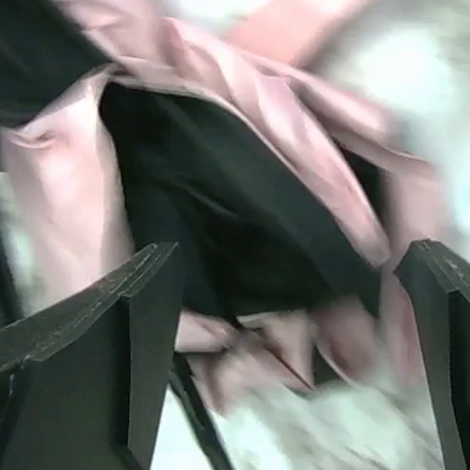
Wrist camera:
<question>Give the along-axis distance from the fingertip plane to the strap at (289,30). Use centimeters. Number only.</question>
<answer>8</answer>
